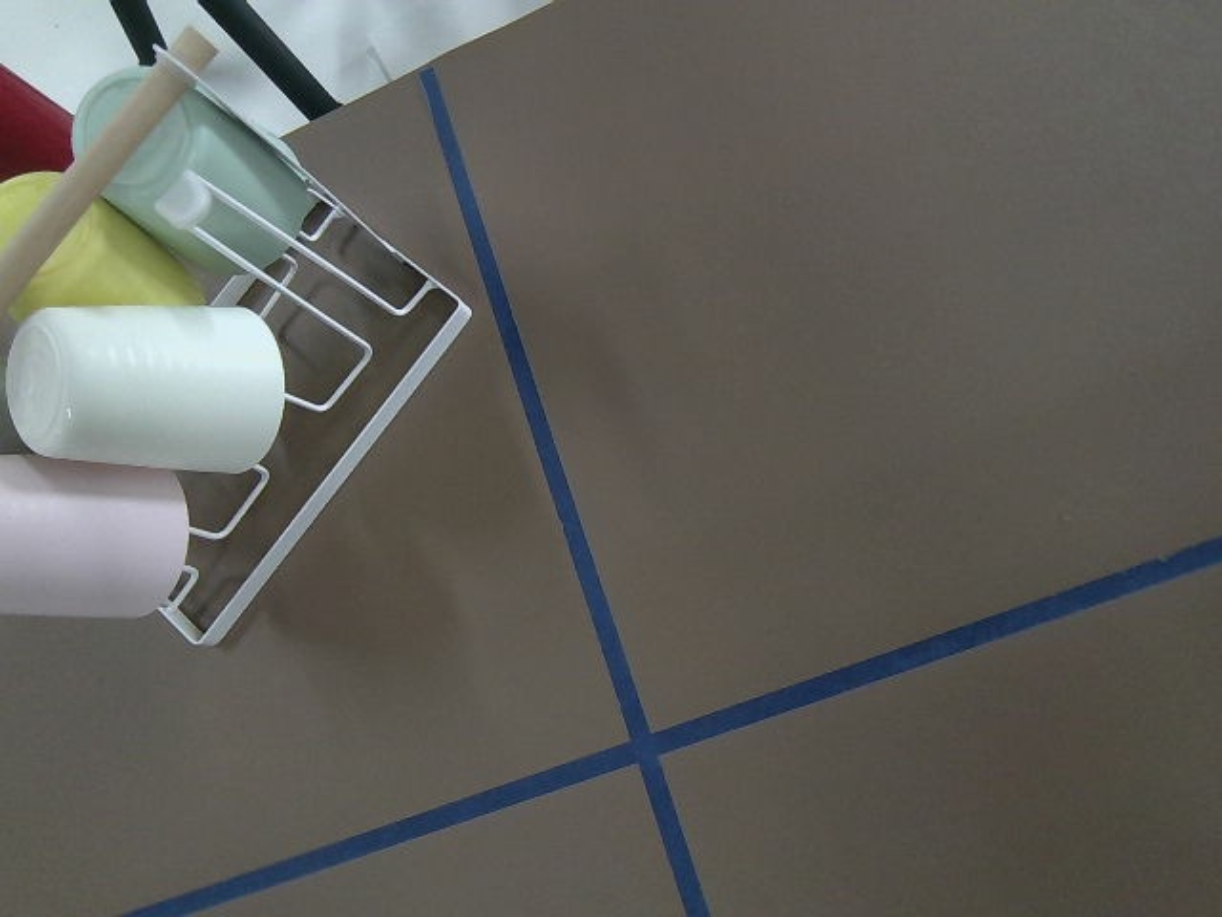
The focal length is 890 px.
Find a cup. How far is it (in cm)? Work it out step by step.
Location: (159, 386)
Endpoints: (141, 464), (149, 306)
Size in pixels = sqrt((149 - 141)^2 + (464 - 306)^2) = 158 px
True size ≈ 6.4 cm
Depth = focal length * true size / size in pixels = 890 * 6.4 / 158 = 36.1 cm
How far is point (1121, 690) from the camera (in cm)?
36.1
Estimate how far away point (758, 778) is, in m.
0.388
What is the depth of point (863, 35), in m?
0.450
